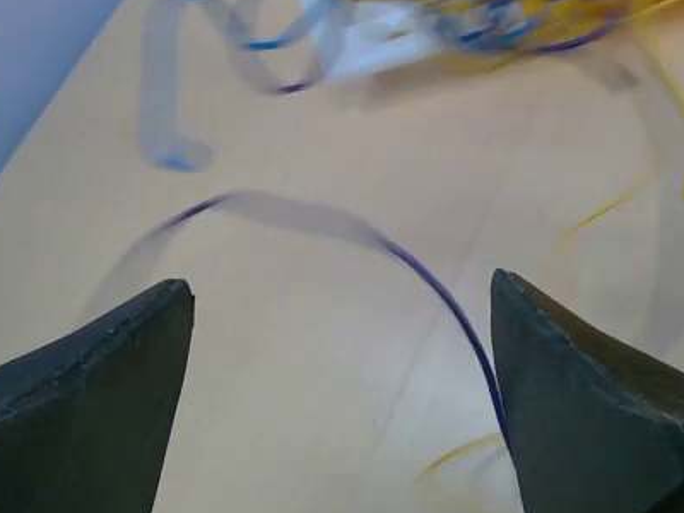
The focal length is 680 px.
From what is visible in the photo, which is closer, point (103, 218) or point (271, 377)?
point (271, 377)

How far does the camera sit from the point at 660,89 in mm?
306

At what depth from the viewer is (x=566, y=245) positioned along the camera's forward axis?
0.976ft

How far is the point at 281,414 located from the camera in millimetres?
340

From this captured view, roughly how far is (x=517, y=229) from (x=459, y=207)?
0.035 metres

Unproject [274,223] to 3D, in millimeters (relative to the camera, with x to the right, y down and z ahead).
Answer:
(-40, -20, 406)

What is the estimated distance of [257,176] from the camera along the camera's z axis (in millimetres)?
434

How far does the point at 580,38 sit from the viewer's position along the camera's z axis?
0.344 metres

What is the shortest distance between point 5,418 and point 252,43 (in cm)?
47.3

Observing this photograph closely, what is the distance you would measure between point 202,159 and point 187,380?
0.538 feet

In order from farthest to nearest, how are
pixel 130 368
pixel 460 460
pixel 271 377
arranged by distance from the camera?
pixel 271 377 → pixel 460 460 → pixel 130 368

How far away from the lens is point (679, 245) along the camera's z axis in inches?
10.65

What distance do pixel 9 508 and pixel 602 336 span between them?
8.4cm

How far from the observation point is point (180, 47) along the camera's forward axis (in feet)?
1.869

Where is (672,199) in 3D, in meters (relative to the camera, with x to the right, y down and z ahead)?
(0.140, -0.024, 0.280)

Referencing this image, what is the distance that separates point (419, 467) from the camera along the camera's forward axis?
29.0 cm

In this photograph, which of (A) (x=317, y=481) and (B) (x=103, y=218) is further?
(B) (x=103, y=218)

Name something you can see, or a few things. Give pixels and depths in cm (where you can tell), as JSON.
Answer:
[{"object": "white bin", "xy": [359, 40], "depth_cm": 36.7}, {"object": "purple wire", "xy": [436, 286]}]
